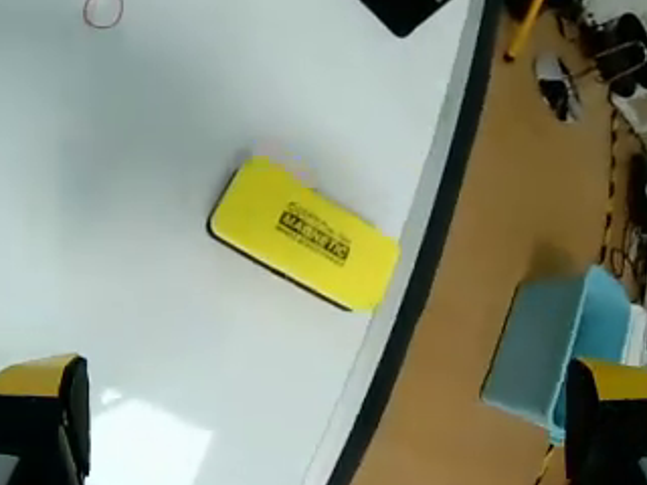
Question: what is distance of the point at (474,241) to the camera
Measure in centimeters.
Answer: 136.3 cm.

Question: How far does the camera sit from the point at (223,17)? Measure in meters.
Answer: 0.255 m.

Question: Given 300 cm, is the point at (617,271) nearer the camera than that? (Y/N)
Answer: Y.

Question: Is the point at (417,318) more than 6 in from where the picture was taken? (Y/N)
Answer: Y.

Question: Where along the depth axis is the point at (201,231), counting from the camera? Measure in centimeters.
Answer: 23.8 cm.

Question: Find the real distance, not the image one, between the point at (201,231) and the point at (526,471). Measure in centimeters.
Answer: 174.4 cm.

